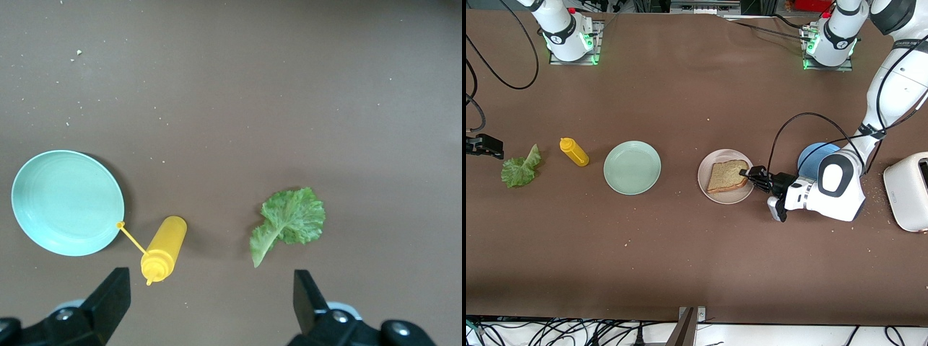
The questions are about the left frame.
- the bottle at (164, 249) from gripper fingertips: 254 mm
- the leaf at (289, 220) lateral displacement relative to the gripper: right by 117 mm
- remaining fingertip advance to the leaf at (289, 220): 340 mm
